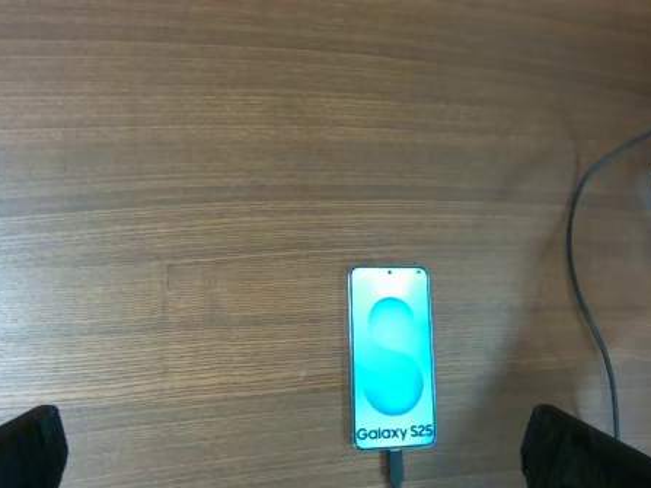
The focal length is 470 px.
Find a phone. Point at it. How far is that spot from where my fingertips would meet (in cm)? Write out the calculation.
Where the fingertips would meet: at (293, 430), depth ≈ 9.5 cm
Phone: at (392, 378), depth ≈ 38.2 cm
Ahead = object depth − fingertip depth = 38.2 − 9.5 = 28.7 cm
Right of the fingertips ≈ 7.7 cm
Down from the fingertips ≈ 5.9 cm
Total distance = √(ahead² + right² + down²) = √(28.7² + 7.7² + 5.9²) = 30.3 cm
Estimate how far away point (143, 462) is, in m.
0.343
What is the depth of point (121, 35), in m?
0.387
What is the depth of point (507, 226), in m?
0.436
